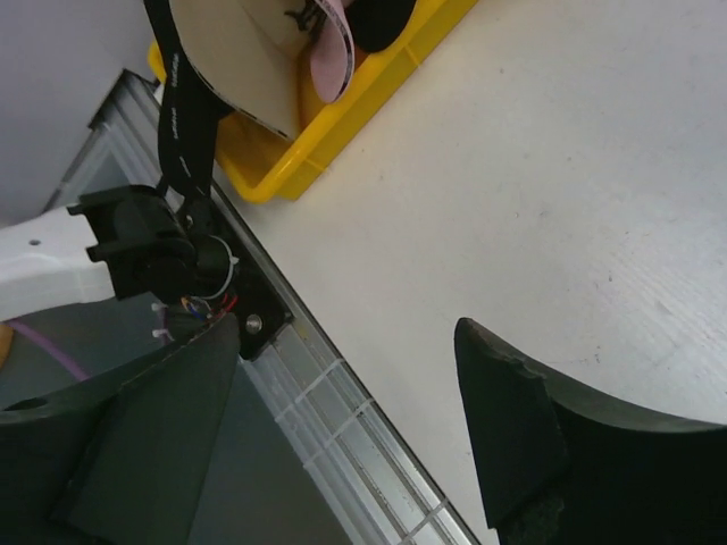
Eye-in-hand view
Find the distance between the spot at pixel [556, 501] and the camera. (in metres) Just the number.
0.073
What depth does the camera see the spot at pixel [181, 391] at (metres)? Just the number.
0.105
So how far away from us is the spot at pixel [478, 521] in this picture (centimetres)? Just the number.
33.4
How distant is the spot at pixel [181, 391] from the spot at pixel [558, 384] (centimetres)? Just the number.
8.4
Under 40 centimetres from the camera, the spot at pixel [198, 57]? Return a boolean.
true
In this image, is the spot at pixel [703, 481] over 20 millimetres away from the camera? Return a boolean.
true
